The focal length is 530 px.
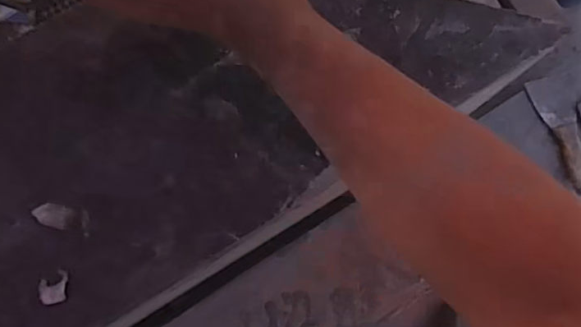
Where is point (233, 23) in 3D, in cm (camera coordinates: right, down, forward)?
(-2.9, -7.6, 29.4)

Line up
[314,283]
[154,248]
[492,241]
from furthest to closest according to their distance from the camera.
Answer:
[314,283] → [154,248] → [492,241]

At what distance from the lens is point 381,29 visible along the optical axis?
16.53 inches

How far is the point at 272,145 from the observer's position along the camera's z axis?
1.345 feet

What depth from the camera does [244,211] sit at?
408mm

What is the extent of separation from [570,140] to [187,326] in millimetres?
595

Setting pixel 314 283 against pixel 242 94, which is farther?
pixel 314 283

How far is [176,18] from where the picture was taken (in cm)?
30.3

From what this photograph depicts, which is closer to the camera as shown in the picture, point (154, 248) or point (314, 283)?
point (154, 248)

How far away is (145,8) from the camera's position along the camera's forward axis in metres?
0.30

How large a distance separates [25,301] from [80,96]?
15.4cm

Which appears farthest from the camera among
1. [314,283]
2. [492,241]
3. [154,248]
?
[314,283]

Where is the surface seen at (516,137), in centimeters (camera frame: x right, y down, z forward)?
(33.3, -3.8, 74.1)

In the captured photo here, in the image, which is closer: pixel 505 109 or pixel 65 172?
pixel 65 172

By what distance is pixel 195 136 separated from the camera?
1.378 ft

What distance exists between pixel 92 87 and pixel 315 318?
451mm

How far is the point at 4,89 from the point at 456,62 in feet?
1.14

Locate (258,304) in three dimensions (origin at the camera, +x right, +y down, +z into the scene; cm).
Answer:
(-4.0, 19.2, 73.4)

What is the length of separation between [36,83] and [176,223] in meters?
0.15

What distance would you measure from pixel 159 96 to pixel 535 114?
55.6 centimetres

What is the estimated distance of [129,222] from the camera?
40.4cm

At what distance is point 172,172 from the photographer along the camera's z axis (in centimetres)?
41.4

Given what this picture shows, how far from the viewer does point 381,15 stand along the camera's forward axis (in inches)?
16.58
